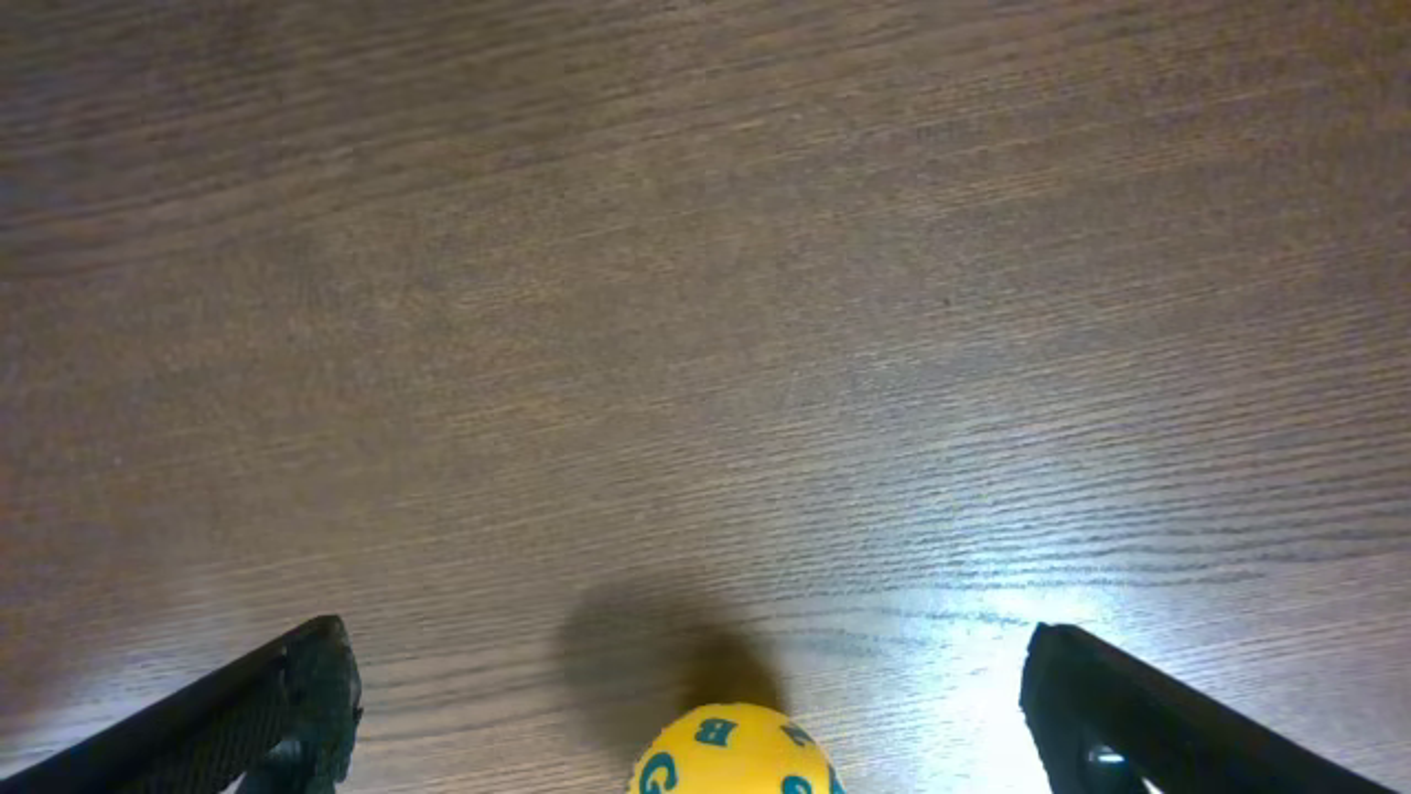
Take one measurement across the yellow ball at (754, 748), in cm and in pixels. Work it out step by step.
Real size: about 4.8 cm
Endpoints: (649, 748), (819, 748)
Apparent size = 819 - 649 = 170 px
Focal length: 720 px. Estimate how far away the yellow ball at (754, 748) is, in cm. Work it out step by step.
Distance = focal length * real size / apparent size = 720 * 4.8 / 170 = 20.3 cm
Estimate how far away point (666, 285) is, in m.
0.212
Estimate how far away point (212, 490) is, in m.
0.222
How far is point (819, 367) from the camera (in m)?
0.217
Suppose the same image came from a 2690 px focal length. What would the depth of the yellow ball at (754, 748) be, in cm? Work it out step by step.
Distance = focal length * real size / apparent size = 2690 * 4.8 / 170 = 76.0 cm
